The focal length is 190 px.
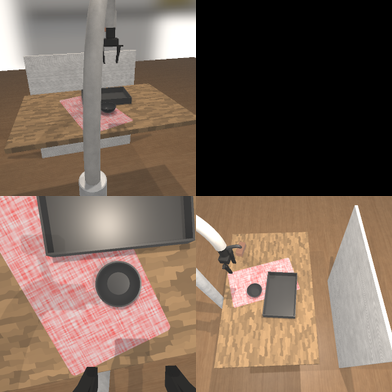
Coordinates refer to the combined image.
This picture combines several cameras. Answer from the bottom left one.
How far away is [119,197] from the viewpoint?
1.312 feet

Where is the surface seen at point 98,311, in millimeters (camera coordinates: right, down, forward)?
(2, 41, 435)

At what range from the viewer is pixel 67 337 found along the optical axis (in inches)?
17.69

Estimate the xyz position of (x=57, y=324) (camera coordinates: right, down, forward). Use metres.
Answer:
(-0.092, 0.071, 0.448)

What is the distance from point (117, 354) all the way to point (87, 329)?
0.301 feet

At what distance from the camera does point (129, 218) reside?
40.2 cm

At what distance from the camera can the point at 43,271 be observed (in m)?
0.438

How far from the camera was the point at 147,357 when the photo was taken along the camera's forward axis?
1.429ft

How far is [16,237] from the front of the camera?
43.5 centimetres

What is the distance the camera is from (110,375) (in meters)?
1.334

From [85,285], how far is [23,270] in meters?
0.138

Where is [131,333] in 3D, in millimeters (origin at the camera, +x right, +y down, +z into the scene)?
(81, 93, 433)

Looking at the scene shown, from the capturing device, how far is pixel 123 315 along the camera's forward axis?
430 millimetres

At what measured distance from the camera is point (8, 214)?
1.416ft
